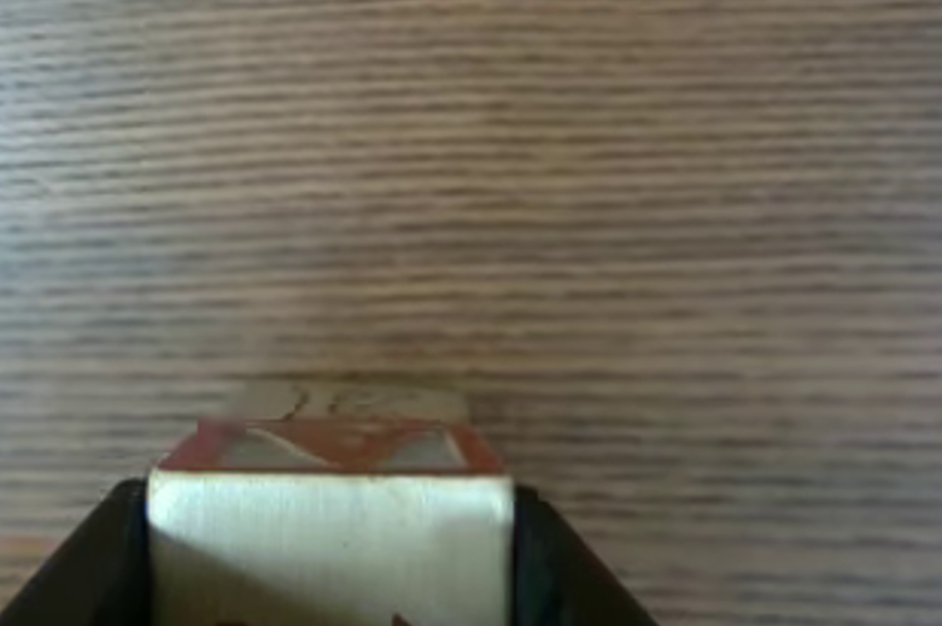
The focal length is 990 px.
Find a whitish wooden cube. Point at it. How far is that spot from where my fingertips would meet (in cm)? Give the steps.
Where the fingertips would meet: at (331, 533), depth ~ 9.5 cm
Whitish wooden cube: at (326, 518), depth ~ 8.1 cm
Forward = object depth - fingertip depth = 8.1 - 9.5 = -1.4 cm
Right of the fingertips ~ 0.0 cm
Down from the fingertips ~ -0.6 cm
Straight-line distance = sqrt(forward**2 + right**2 + down**2) = sqrt((-1.4)**2 + 0.0**2 + (-0.6)**2) = 1.5 cm
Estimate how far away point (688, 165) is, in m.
0.132
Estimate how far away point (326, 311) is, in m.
0.139
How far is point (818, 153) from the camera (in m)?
0.130
